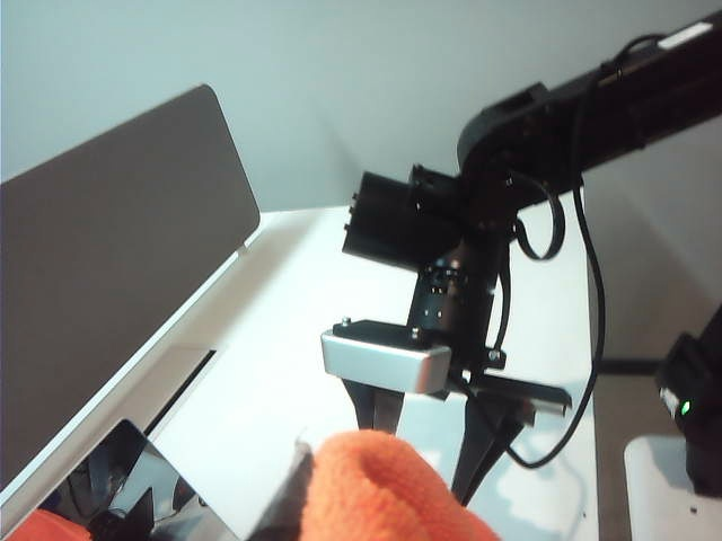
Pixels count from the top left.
Straight-line distance, the panel at column 114, row 259 to pixel column 245, row 209: 37cm.
The distance from the camera to the panel at column 114, row 259 is 80cm.
Looking through the camera, pixel column 680, row 475 is about 48cm away.
The distance between the lens and pixel column 278, row 312 is 89cm.
Along the camera's viewing axis, pixel column 476, row 149 is 32cm out.
Seen from the camera, pixel column 504, row 83 lies at a depth of 120cm.
